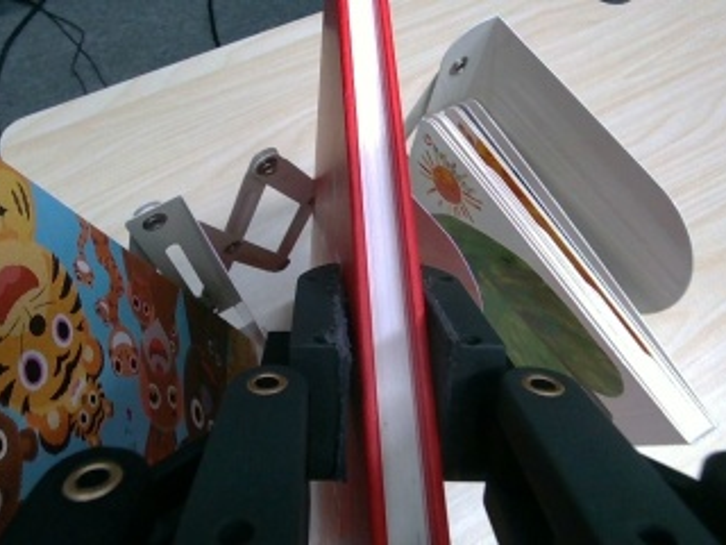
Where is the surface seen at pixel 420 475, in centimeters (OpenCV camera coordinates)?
(0.9, 3.2, 7.8)

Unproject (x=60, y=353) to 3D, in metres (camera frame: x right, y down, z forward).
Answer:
(-0.074, 0.020, 0.114)

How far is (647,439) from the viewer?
0.707 feet

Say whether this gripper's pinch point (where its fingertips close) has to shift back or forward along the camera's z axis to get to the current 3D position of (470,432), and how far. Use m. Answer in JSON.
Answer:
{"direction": "back", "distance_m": 0.033}

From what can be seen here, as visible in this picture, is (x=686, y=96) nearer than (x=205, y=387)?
No

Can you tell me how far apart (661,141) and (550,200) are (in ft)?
0.83

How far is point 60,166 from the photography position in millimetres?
355

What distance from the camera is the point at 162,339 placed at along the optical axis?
0.17m

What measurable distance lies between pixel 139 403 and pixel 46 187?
0.919 ft

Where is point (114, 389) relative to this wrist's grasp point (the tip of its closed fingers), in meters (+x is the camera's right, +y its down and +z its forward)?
(-0.072, 0.025, 0.020)

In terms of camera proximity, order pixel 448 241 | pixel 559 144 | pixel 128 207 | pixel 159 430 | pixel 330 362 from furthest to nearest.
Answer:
pixel 128 207, pixel 559 144, pixel 448 241, pixel 159 430, pixel 330 362

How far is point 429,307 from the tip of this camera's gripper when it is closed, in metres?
0.03

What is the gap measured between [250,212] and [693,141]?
1.254ft

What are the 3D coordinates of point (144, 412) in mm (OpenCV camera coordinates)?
(-68, 43, 148)

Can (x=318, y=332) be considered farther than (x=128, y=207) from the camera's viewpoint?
No

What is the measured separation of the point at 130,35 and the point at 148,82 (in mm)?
1091

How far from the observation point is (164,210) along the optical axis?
0.18 m

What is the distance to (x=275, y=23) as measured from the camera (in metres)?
1.31

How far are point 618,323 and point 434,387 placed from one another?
6.24 inches

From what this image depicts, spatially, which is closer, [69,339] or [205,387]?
[69,339]

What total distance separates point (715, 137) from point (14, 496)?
0.51 m

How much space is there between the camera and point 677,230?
0.19 m

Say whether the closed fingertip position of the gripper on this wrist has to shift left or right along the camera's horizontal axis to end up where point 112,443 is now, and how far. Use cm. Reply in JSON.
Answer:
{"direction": "left", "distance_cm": 6.9}

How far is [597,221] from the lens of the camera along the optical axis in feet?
0.72

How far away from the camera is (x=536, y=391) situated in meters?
0.07

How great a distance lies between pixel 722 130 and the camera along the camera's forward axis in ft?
1.40

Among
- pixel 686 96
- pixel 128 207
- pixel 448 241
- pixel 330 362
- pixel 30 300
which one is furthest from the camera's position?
pixel 686 96
